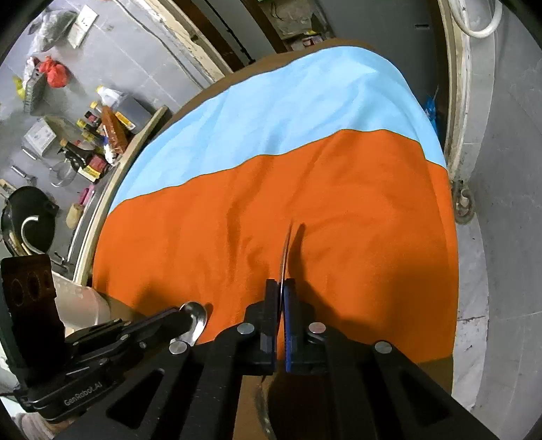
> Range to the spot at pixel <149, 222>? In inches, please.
9.0 inches
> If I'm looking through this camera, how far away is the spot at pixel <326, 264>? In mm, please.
115 millimetres
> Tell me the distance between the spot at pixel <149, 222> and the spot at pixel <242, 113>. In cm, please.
16.4 centimetres
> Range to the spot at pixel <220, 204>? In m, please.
0.177 metres
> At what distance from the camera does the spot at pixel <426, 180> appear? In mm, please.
113 millimetres
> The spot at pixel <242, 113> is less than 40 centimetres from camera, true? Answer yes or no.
yes
